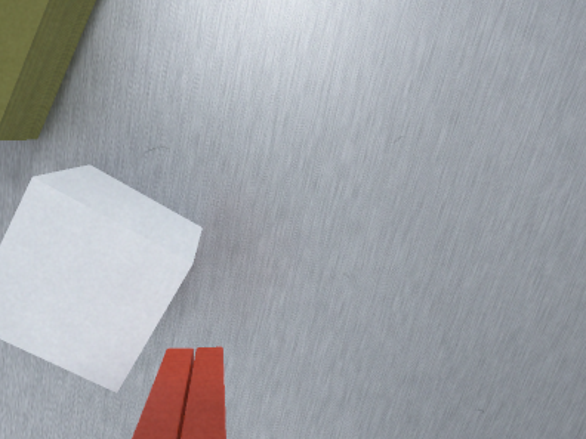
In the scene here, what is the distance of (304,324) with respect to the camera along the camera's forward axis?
7.82 inches

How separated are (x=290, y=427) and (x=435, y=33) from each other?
19.3 centimetres

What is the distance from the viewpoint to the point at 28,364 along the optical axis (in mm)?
181

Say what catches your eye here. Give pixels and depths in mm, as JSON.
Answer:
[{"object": "block", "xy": [3, 5], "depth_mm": 125}, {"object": "cube", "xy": [85, 274], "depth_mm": 125}]

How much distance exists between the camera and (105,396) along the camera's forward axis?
0.624 ft

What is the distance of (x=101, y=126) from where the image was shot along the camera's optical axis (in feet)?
0.550

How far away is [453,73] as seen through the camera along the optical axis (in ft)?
0.613

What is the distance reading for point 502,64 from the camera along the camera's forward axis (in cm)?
18.9

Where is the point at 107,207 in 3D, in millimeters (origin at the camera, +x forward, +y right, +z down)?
(131, -61, -4)

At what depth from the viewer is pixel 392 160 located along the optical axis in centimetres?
19.0

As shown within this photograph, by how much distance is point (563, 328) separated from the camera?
0.723 ft

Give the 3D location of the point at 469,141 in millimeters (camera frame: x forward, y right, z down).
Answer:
(194, 75, -33)
